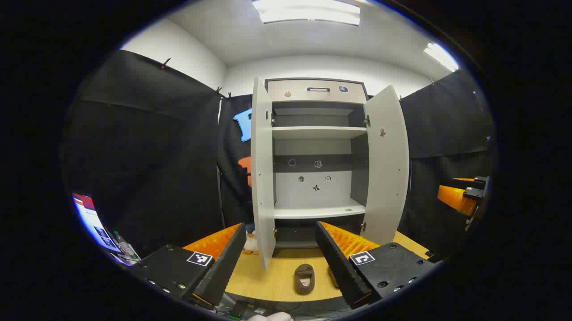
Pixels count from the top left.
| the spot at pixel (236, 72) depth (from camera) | 152 cm |
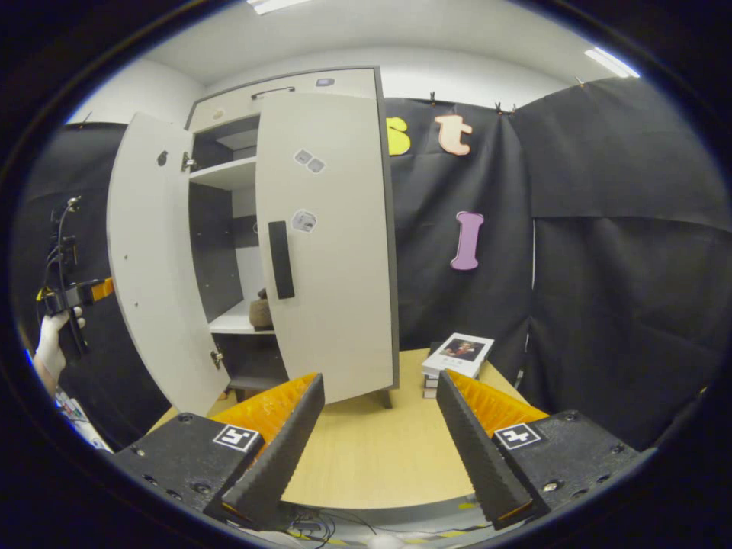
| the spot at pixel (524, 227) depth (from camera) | 98 cm |
